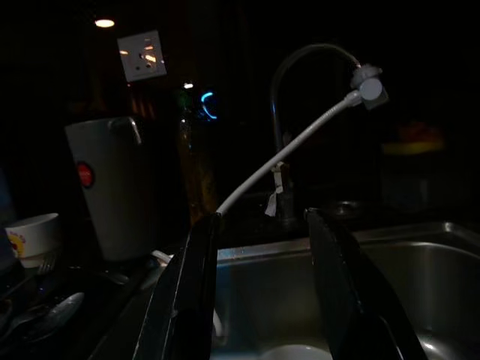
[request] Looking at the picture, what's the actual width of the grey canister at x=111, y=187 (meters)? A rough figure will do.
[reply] 0.12
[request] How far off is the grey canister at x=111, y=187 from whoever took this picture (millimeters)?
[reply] 503
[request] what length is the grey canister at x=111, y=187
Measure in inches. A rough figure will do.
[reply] 9
